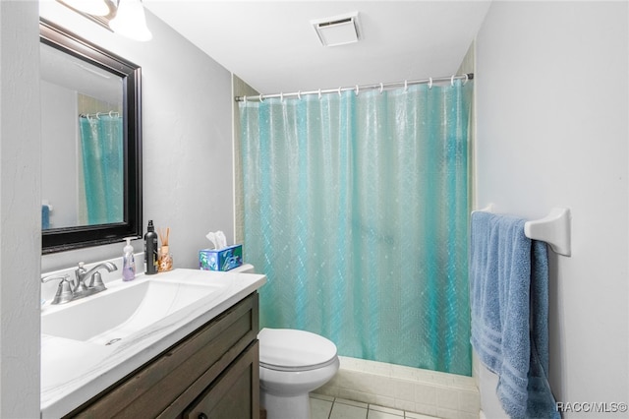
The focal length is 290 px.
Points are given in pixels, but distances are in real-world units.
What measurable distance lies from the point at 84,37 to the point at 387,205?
62.9 inches

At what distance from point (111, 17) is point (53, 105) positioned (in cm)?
44

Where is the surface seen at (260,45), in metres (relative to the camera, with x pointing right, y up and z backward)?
(-0.31, 0.93, -1.65)

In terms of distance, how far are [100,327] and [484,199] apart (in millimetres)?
1730

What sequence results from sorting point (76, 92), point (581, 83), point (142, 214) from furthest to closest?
point (142, 214) > point (76, 92) > point (581, 83)

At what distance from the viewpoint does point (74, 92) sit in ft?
3.55

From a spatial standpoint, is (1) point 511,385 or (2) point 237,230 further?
(2) point 237,230

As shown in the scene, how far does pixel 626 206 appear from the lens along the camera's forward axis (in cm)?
54

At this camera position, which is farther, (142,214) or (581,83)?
(142,214)

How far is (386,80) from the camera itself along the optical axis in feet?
6.81

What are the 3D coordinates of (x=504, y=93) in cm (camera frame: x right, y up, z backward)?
(76, 46, -116)

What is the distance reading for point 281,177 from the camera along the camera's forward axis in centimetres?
196

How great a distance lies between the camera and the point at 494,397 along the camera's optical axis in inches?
42.4

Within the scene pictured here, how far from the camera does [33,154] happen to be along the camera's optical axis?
0.36 metres

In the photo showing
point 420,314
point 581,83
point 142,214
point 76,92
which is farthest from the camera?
point 420,314

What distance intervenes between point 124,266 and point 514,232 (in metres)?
1.42

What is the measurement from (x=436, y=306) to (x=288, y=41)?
1.73m

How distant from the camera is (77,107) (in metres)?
1.09

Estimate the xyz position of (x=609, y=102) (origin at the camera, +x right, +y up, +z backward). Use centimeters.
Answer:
(59, 21, -58)

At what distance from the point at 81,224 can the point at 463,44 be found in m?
2.04

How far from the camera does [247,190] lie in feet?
6.66

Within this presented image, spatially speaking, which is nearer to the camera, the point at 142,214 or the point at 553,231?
the point at 553,231

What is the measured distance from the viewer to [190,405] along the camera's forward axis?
0.81 meters
